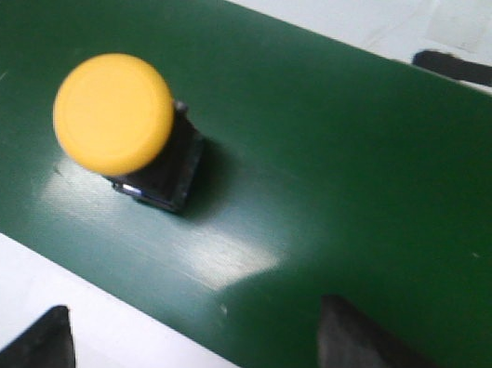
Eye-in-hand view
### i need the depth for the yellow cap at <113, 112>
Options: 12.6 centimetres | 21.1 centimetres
12.6 centimetres

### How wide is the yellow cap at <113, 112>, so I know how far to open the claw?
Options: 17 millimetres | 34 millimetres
34 millimetres

